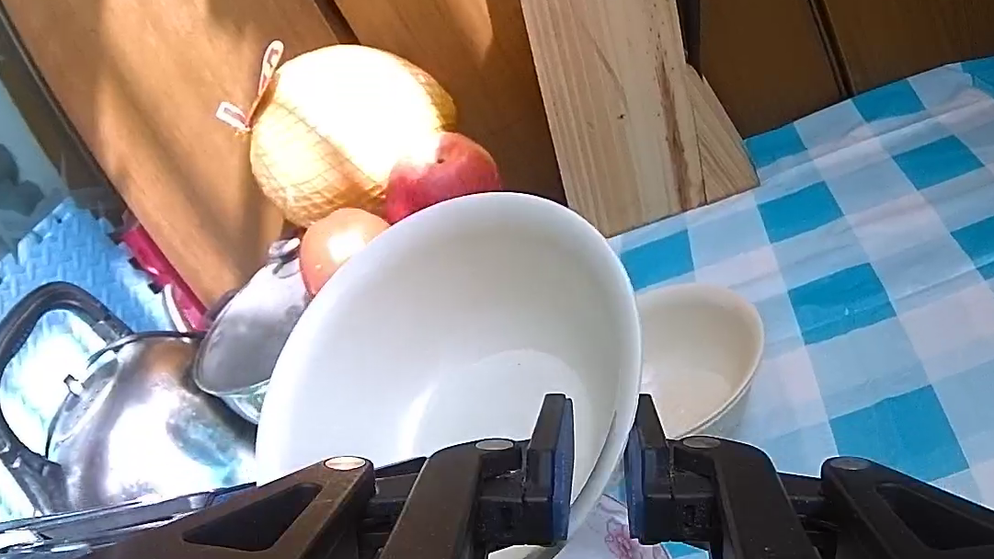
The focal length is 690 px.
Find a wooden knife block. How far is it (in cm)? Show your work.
Pixel: (645, 141)
Edge pixels: (547, 115), (691, 67)
Apparent size = √((691 − 547)² + (115 − 67)²) = 152 px
True size ≈ 11.3 cm
Depth = focal length × true size / apparent size = 690 × 11.3 / 152 = 51.3 cm
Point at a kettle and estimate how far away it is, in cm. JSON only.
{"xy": [134, 431], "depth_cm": 45.4}
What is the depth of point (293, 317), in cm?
46.2
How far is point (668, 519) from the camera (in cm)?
9.3
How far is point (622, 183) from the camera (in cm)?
53.6
